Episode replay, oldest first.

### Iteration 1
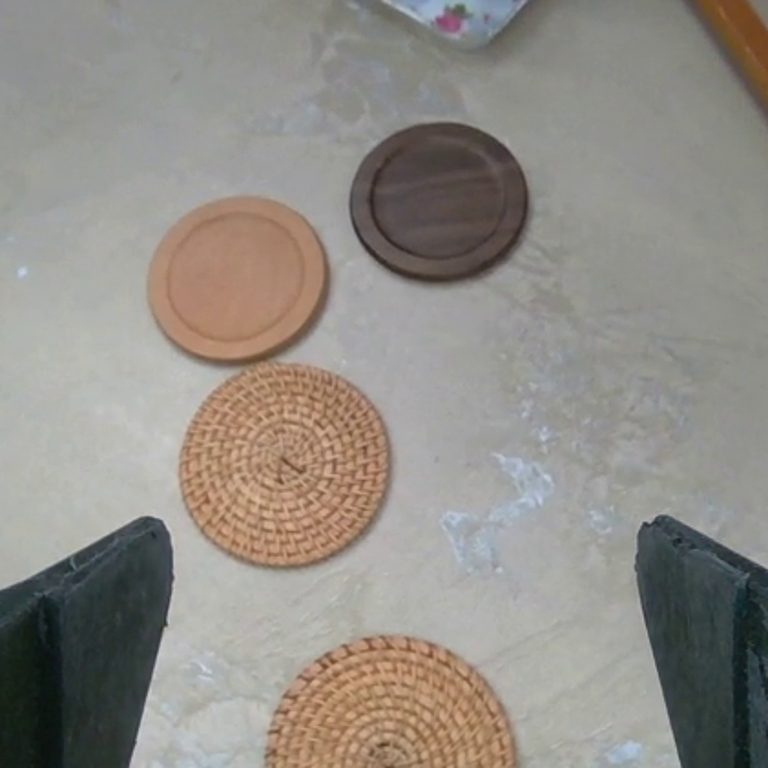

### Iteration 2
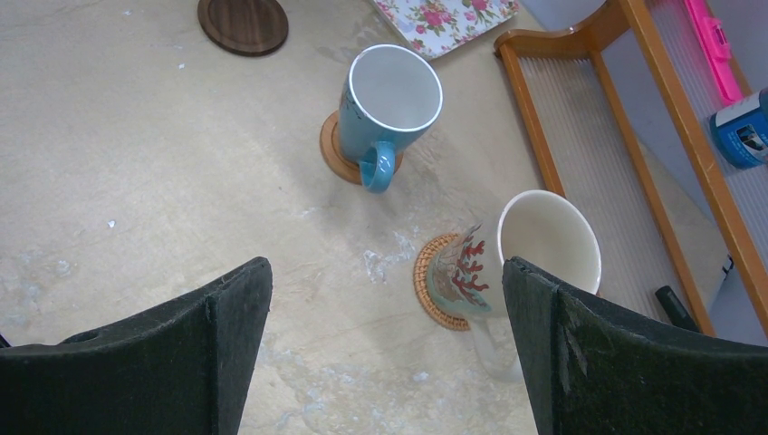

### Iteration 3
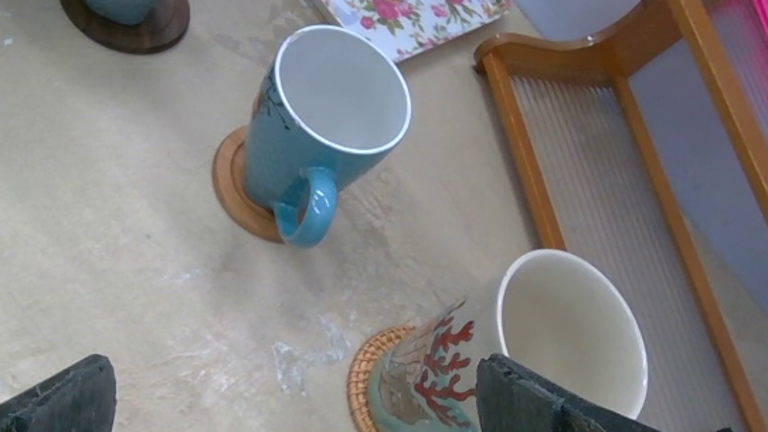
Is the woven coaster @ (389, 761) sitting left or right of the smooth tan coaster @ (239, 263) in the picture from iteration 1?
right
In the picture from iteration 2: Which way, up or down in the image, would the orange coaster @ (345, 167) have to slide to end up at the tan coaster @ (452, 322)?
down
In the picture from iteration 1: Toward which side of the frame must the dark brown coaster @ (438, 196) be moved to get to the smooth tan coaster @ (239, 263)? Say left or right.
left
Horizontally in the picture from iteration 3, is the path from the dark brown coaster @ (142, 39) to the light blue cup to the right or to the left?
right
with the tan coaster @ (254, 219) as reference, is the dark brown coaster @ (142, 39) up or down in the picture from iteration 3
up
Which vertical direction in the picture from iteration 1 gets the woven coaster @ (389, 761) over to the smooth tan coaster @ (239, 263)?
up
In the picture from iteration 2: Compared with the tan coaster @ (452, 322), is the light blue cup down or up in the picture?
up
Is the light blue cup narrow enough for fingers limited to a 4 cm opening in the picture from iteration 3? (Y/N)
N
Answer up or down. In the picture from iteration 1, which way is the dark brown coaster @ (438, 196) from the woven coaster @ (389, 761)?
up
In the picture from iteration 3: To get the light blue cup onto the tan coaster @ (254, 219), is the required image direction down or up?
down
